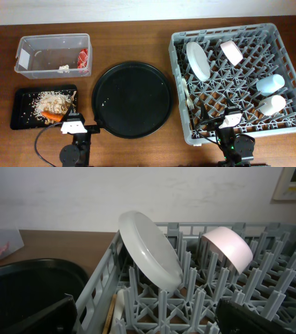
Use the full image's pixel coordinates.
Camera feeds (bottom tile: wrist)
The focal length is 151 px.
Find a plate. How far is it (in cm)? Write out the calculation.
Pixel: (150, 250)
Edges: (123, 213), (177, 286)
Span in pixels = sqrt((177 - 123)^2 + (286 - 213)^2) = 91 px
True span: about 16.3 cm
Distance from the camera = focal length * true span / span in pixels = 151 * 16.3 / 91 = 27.0 cm
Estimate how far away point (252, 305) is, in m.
0.279
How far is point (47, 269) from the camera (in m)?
0.422
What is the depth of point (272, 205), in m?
0.526
